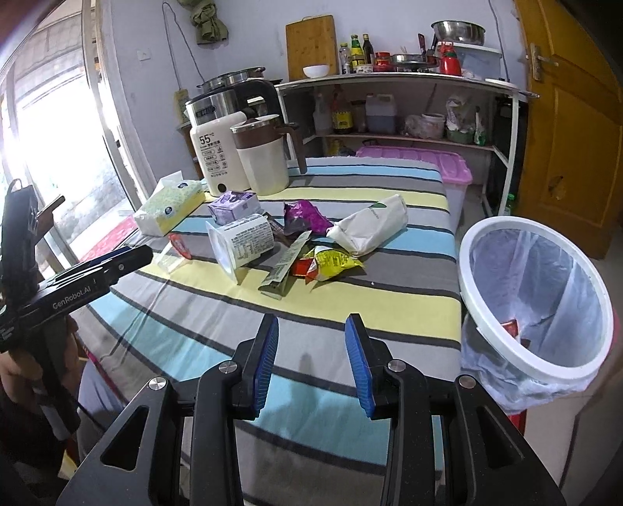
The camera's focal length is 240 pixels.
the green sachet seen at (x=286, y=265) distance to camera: 233 millimetres
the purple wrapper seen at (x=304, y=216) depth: 272 millimetres
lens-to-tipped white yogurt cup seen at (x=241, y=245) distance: 247 millimetres
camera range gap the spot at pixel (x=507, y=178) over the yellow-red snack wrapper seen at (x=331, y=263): 467 millimetres
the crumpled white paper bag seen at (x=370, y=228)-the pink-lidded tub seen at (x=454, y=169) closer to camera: the crumpled white paper bag
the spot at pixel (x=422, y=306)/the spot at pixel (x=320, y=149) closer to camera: the spot at pixel (x=422, y=306)
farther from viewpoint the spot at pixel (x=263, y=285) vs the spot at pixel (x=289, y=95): the spot at pixel (x=289, y=95)
